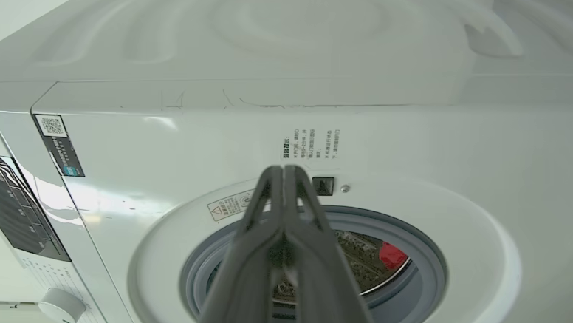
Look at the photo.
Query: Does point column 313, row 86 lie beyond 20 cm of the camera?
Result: yep
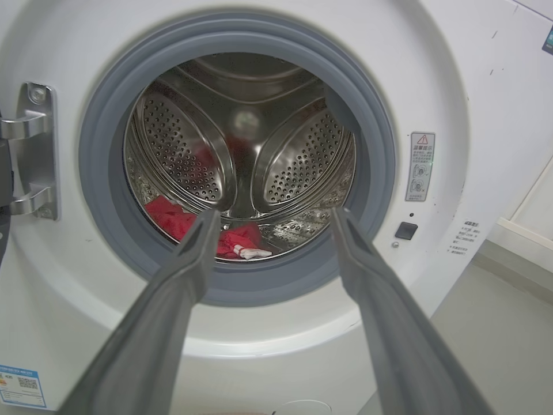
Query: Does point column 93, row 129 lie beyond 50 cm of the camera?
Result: nope
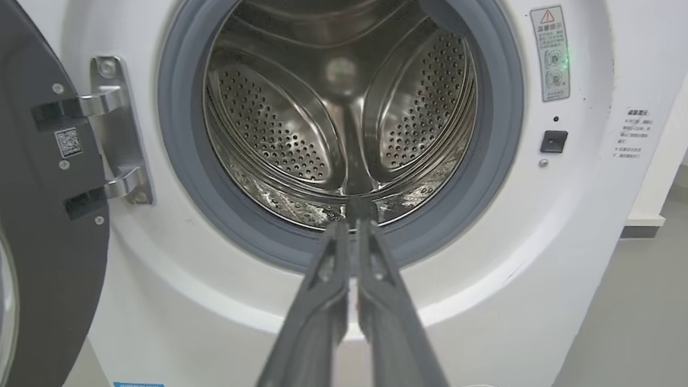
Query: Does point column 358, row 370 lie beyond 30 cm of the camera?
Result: yep
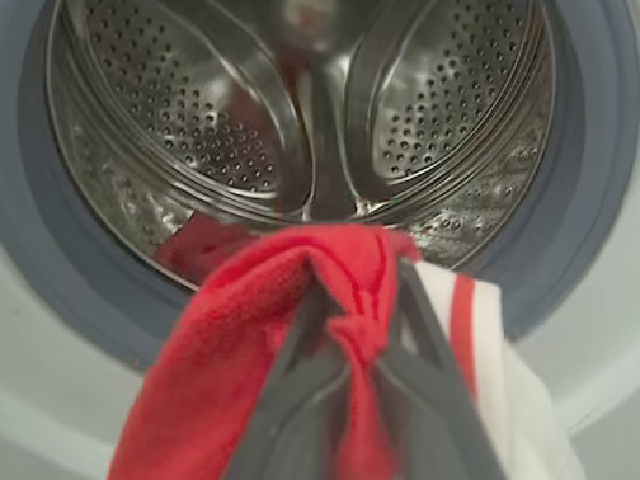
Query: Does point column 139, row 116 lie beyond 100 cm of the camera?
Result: nope
